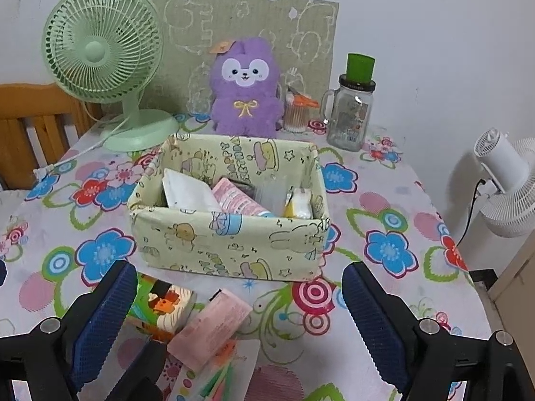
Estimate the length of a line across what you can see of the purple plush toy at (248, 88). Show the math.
Physical size ≈ 13.1 cm
Endpoints: (211, 90), (277, 87)
Apparent size = √((277 - 211)² + (90 - 87)²) = 66 px
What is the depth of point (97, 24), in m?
0.370
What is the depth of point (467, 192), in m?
0.757
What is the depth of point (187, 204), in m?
0.321
